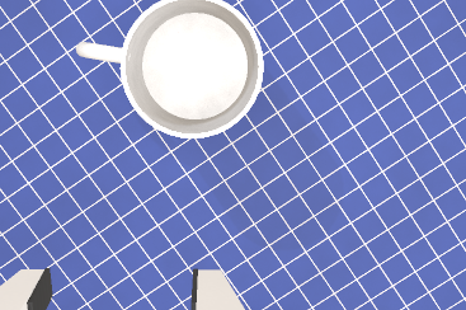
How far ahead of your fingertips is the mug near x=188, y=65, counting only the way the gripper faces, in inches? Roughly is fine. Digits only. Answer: 12
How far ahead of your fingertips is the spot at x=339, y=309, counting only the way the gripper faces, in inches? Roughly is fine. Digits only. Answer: 11
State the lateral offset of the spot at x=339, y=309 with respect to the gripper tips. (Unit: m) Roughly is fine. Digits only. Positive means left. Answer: -0.13
